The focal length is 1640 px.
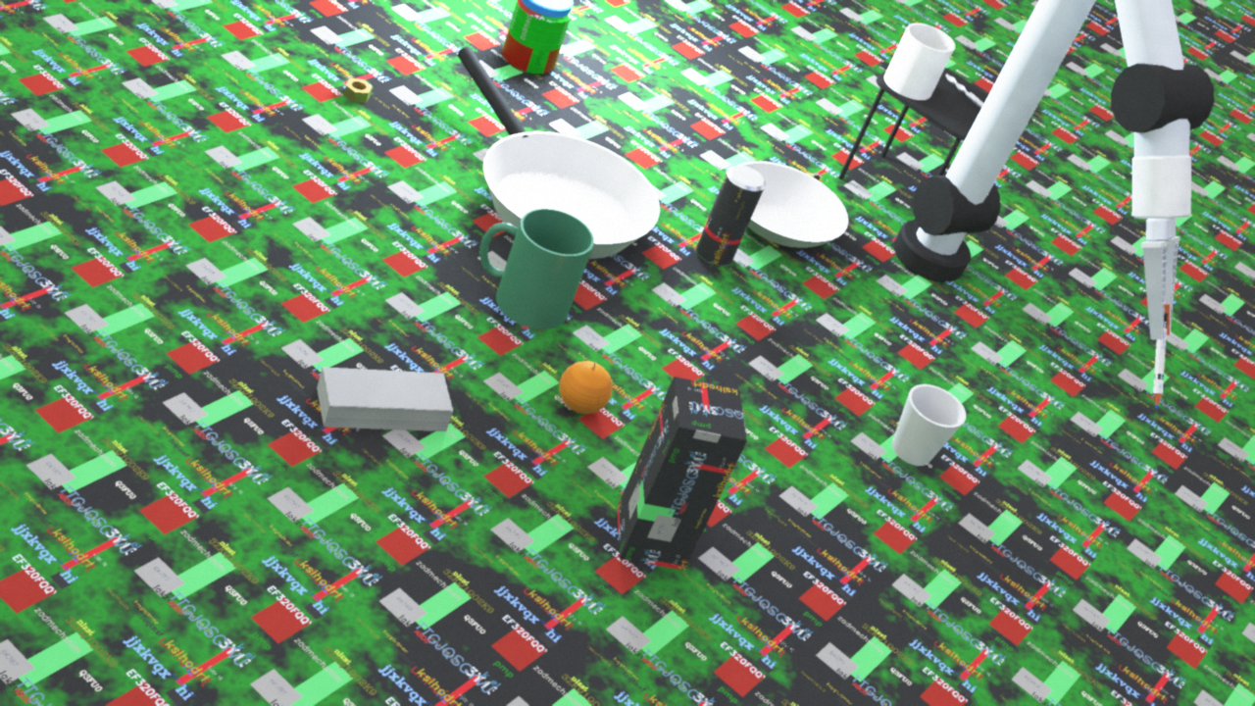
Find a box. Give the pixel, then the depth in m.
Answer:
[680,473], 1.643 m

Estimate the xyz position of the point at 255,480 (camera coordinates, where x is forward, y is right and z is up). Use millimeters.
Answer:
(1649, -375, -129)

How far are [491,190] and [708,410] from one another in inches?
22.86

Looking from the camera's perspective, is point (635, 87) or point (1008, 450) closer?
point (1008, 450)

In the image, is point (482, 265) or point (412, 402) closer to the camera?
point (412, 402)

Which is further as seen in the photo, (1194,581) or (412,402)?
(1194,581)

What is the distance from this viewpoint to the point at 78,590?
1.483 m

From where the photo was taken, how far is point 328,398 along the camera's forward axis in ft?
5.652

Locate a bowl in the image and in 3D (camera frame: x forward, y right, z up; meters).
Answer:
(795, 208), at (2.347, 0.241, 0.208)

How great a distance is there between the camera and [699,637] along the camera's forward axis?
1.673 m

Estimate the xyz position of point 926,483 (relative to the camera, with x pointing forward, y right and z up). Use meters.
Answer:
(1.975, 0.361, -0.158)

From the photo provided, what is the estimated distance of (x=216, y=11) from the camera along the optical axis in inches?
90.00

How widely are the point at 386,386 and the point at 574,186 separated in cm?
55.9

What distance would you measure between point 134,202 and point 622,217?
25.07 inches

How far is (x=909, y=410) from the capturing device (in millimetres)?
1960

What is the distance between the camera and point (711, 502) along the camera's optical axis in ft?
5.488

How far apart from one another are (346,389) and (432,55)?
79.0 cm

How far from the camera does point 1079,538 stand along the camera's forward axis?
1.986m

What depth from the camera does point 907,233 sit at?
2334 millimetres
